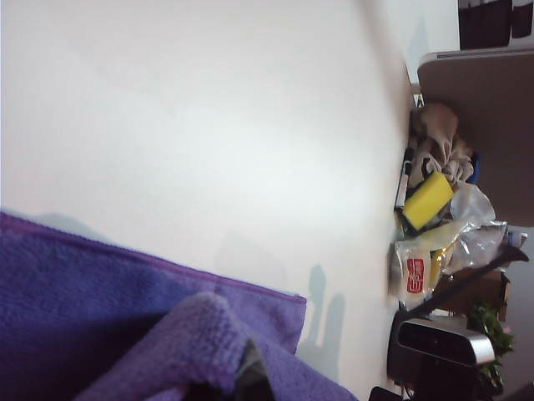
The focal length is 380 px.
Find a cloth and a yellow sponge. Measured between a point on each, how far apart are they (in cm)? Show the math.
Cloth: pixel (100, 318), depth ≈ 16.9 cm
Yellow sponge: pixel (426, 200), depth ≈ 74.4 cm
Difference in the image plane ≈ 38.0 cm
Depth difference = 74.4 - 16.9 = 57.5 cm
Straight-line distance = sqrt(difference in the image plane^2 + depth difference^2) = sqrt(38.0^2 + 57.5^2) = 68.9 cm
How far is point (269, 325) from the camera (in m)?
0.304
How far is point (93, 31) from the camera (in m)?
0.156
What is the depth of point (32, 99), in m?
0.138
